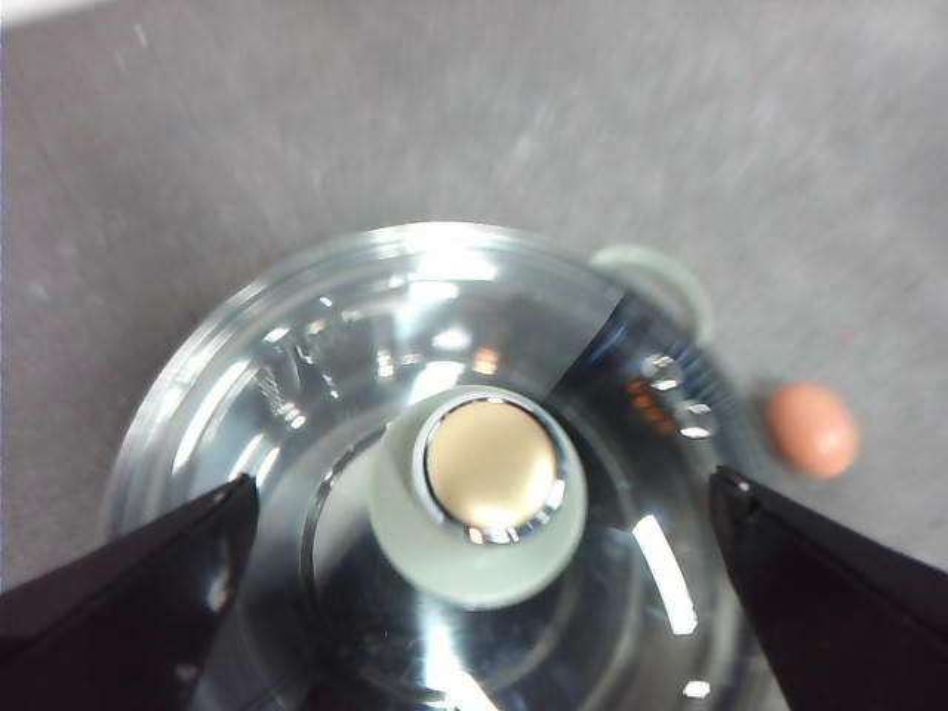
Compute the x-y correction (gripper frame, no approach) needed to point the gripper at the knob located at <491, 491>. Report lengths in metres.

Right 0.002 metres, down 0.032 metres

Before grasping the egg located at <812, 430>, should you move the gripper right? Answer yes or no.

Yes

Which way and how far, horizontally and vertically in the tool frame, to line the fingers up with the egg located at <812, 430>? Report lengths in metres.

Right 0.192 metres, down 0.108 metres

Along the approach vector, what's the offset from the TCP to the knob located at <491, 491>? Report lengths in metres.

0.052 metres

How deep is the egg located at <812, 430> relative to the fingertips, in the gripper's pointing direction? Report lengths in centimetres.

24.2 centimetres

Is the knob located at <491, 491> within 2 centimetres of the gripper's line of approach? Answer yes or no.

No

